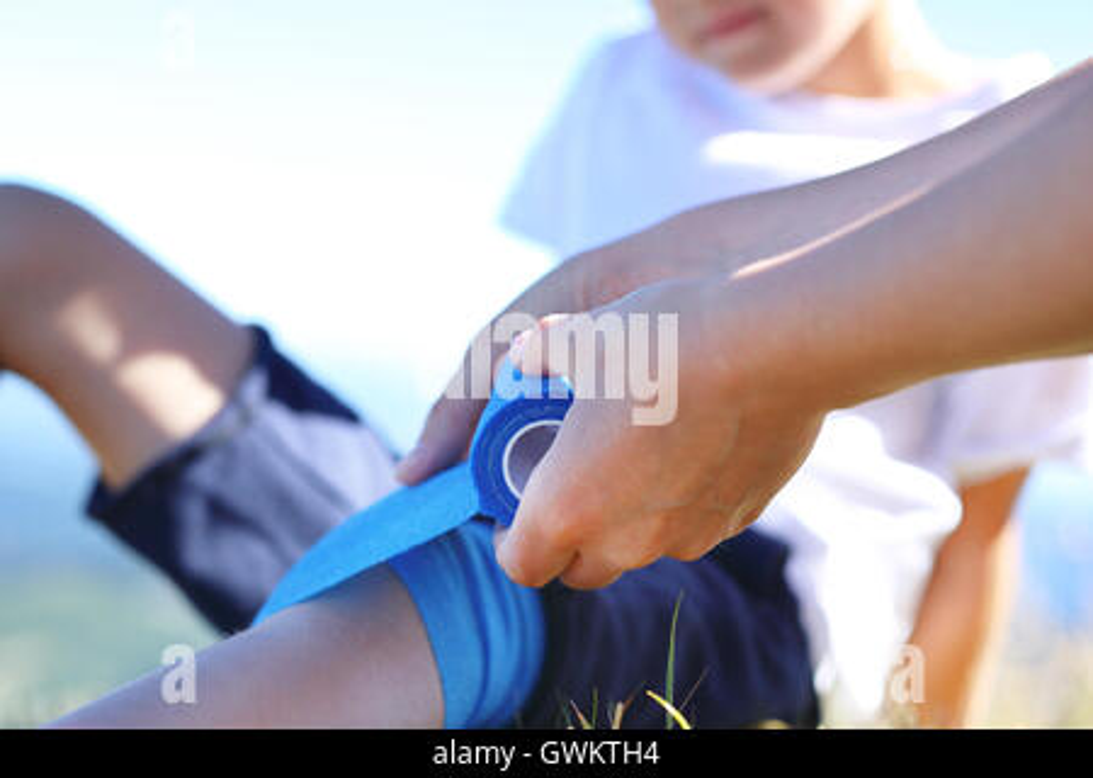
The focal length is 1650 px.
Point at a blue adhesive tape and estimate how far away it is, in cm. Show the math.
Position in the image: (440, 494)
Opposite edges: (256, 621), (572, 395)
Apparent span = sqrt((572 - 256)**2 + (621 - 395)**2) = 388 px
Actual span ~ 16.2 cm
Distance from the camera = focal length * actual span / apparent span = 1650 * 16.2 / 388 = 68.9 cm
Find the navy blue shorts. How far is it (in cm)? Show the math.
Position in the image: (343, 468)
Opposite edges: (95, 489), (810, 679)
Apparent span = sqrt((810 - 95)**2 + (679 - 489)**2) = 740 px
Actual span ~ 37.8 cm
Distance from the camera = focal length * actual span / apparent span = 1650 * 37.8 / 740 = 84.3 cm
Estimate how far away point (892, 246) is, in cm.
56.7
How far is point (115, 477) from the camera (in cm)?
85.5
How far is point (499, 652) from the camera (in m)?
0.745
